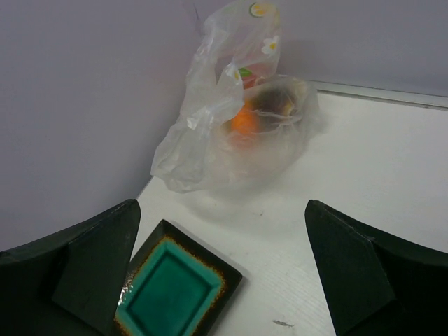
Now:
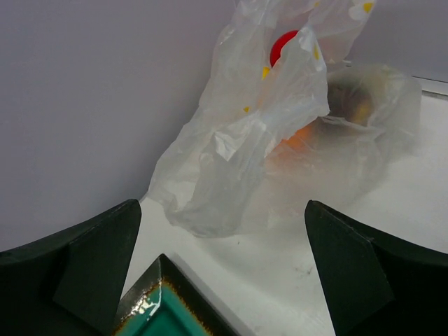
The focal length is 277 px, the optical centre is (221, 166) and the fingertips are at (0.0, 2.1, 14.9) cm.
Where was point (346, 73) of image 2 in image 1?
[272, 84]
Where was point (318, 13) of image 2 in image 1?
[240, 53]
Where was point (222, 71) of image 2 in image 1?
[189, 89]
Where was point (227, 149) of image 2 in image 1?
[193, 124]
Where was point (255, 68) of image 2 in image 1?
[208, 86]
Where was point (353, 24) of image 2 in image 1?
[265, 57]
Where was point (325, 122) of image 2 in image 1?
[259, 115]
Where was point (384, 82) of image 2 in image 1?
[295, 88]
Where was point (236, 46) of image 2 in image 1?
[195, 75]
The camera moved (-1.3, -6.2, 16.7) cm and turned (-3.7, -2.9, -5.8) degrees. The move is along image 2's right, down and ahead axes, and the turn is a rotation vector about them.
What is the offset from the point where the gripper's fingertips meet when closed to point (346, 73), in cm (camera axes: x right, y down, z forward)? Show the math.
In image 1: (272, 84)
Lens distortion: small
Without the rotation = (272, 84) rotated by (3.7, 2.9, 5.8) degrees = (297, 70)
Shift in x = 297 - 346 = -49 px
Pixels from centre = 297 - 221 = 76 px
Depth = (focal length * move right - pixels from centre * move ahead) / shift = (277 * (-1.3) - 76 * 16.7) / (-49) = (-360.1 - 1269.2) / (-49) = -1629.3 / (-49) = 33.3 cm
Right of the camera ≈ 15.2 cm
Down from the camera ≈ -11.3 cm
From the fingertips = (right, down, depth) - fingertips = (15.2, -11.3, 33.3) - (0.0, 2.1, 14.9) = (15.2, -13.4, 18.4) cm
Would closing now pinch that exact spot? no
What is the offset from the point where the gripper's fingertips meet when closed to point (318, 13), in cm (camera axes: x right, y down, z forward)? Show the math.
In image 1: (240, 53)
Lens distortion: small
Without the rotation = (240, 53) rotated by (3.7, 2.9, 5.8) degrees = (268, 34)
Shift in x = 268 - 318 = -50 px
Pixels from centre = 268 - 221 = 47 px
Depth = (focal length * move right - pixels from centre * move ahead) / shift = (277 * (-1.3) - 47 * 16.7) / (-50) = (-360.1 - 784.9) / (-50) = -1145 / (-50) = 22.9 cm
Right of the camera ≈ 8.1 cm
Down from the camera ≈ -12.9 cm
From the fingertips = (right, down, depth) - fingertips = (8.1, -12.9, 22.9) - (0.0, 2.1, 14.9) = (8.1, -15.0, 8.0) cm
Would closing now pinch that exact spot? no
